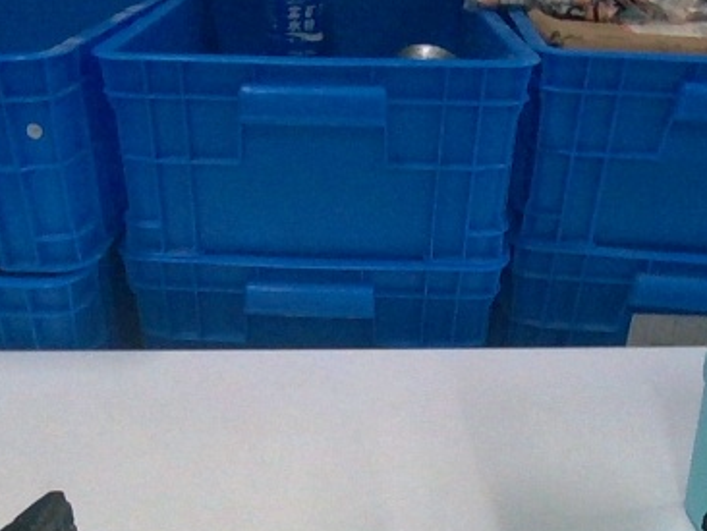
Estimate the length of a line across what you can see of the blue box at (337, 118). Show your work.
Actual size ~ 28.7 cm
Edge pixels: (118, 117), (514, 120)
Size in the image = sqrt((514 - 118)**2 + (120 - 117)**2) = 396 px
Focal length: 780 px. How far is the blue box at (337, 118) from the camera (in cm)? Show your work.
Distance from the camera = focal length * actual size / size in the image = 780 * 28.7 / 396 = 56.5 cm
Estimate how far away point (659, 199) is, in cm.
62.6
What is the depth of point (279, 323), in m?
0.65
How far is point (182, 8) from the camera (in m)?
0.77
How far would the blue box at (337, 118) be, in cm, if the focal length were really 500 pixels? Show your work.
Distance from the camera = focal length * actual size / size in the image = 500 * 28.7 / 396 = 36.2 cm
